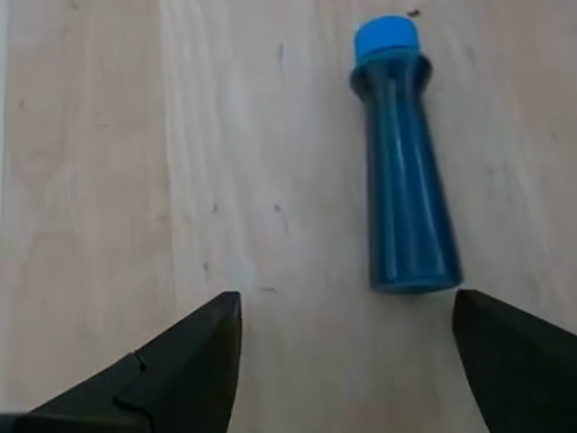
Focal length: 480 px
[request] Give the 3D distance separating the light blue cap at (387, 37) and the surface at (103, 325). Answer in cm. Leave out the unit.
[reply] 10.0
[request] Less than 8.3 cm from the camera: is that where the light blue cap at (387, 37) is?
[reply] No
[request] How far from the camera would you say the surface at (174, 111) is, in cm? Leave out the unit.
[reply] 13.7
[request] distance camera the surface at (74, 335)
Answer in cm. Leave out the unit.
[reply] 12.3
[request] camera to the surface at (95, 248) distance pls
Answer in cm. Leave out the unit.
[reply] 12.8
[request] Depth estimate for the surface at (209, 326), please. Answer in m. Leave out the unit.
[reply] 0.085
